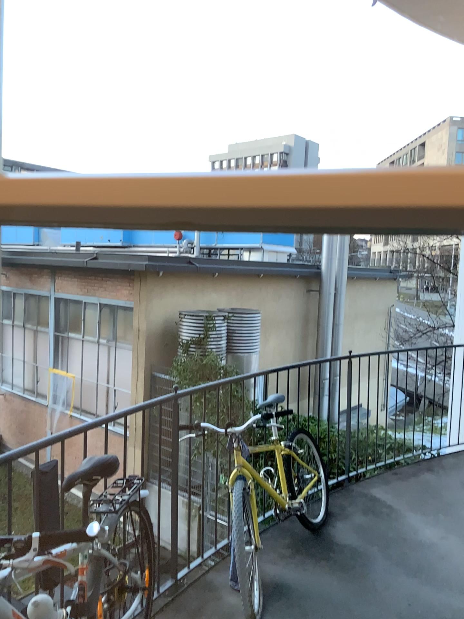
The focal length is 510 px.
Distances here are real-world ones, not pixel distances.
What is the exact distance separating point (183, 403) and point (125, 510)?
362 millimetres

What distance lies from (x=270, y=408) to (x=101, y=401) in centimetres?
49

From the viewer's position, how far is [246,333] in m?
1.89

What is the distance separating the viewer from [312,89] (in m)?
2.78

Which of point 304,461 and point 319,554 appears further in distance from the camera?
point 319,554

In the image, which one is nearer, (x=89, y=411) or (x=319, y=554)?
(x=319, y=554)

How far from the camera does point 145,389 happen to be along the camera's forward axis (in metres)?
1.27

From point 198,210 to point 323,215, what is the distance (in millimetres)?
73

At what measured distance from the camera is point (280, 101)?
7.32 ft

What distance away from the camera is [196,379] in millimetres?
1569

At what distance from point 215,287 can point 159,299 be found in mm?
307

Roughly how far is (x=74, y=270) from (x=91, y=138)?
0.81 feet

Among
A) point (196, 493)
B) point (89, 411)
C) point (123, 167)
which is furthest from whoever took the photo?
point (196, 493)

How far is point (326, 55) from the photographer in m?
2.97

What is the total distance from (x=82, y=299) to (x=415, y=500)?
65 centimetres

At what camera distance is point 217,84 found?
1.59 meters

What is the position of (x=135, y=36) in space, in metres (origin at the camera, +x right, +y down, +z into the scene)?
(-0.21, -0.57, 1.11)

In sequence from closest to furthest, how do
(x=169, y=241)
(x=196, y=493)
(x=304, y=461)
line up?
(x=304, y=461) < (x=169, y=241) < (x=196, y=493)

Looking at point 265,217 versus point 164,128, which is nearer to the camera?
point 265,217

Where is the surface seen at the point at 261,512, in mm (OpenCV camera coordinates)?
(44, 306, 749)

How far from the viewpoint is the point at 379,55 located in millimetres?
4254

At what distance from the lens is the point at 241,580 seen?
6.77 ft

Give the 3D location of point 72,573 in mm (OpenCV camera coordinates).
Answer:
(-294, 502, 955)
